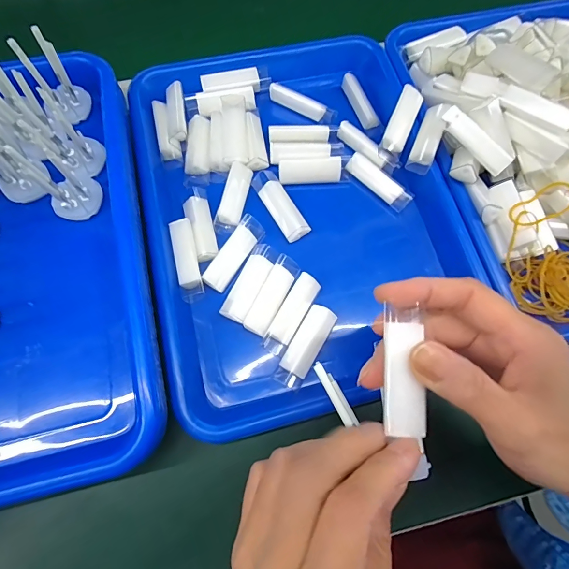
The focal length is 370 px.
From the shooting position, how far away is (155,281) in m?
0.28

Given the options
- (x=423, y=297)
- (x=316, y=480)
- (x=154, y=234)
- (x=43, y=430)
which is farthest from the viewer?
(x=154, y=234)

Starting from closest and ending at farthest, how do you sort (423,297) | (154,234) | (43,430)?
(423,297)
(43,430)
(154,234)

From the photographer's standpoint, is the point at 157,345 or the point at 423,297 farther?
the point at 157,345

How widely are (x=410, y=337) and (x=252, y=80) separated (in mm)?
291

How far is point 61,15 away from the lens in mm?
1017

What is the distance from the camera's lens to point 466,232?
0.973 feet

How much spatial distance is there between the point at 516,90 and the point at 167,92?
0.977 ft

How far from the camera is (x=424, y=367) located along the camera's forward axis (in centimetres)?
17.6

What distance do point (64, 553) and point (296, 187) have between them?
32.0 cm

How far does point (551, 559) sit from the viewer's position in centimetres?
25.2

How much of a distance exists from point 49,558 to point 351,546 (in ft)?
0.74

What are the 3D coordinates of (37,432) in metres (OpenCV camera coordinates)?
(-0.163, 0.098, 0.243)

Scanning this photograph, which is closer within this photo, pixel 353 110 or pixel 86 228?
pixel 86 228

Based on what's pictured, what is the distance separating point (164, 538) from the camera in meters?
0.25

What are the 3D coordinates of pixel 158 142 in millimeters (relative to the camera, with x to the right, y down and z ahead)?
(-112, -127, 326)

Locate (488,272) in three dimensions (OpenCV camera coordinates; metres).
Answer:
(0.160, -0.010, 0.286)

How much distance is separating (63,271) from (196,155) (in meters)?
0.15

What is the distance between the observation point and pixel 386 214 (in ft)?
1.08

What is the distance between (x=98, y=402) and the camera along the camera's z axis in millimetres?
251

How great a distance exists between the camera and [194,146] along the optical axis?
330 mm

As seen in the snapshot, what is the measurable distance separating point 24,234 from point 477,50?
0.42 m

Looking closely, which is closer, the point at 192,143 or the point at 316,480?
the point at 316,480
